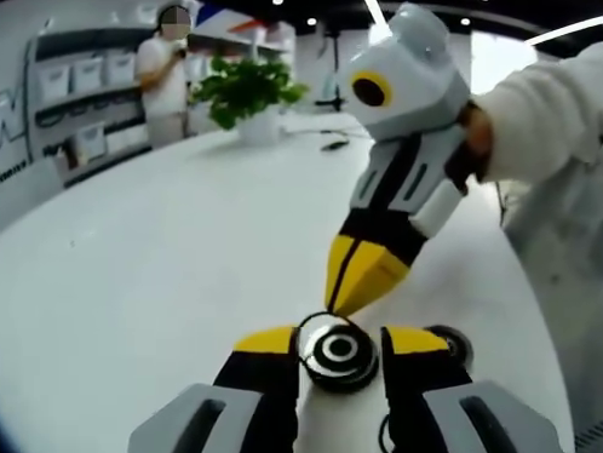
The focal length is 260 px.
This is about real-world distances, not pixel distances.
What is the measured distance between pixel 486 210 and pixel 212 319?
36.0 centimetres

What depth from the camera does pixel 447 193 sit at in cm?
12.0

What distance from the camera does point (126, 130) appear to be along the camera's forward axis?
1863 mm

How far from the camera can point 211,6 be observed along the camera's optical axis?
2432 millimetres

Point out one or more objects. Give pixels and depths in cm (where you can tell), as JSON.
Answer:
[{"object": "potted plant", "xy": [247, 92], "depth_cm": 67.6}, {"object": "person", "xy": [167, 61]}]

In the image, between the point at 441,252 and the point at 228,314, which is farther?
the point at 441,252

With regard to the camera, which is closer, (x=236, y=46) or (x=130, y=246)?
(x=130, y=246)

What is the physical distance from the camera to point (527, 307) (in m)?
0.143

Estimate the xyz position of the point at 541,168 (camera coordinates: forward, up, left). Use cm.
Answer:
(14.1, 4.5, -19.9)

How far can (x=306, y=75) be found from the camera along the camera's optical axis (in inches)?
176.76

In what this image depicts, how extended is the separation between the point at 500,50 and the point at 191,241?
5922 millimetres

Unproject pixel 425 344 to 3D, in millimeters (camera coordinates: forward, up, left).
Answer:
(84, -47, -46)

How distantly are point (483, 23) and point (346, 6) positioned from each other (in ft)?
9.237

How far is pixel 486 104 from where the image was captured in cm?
14.0

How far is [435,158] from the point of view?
12.9 cm

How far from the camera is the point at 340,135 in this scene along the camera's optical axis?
858 millimetres

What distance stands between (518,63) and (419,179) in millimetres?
5927
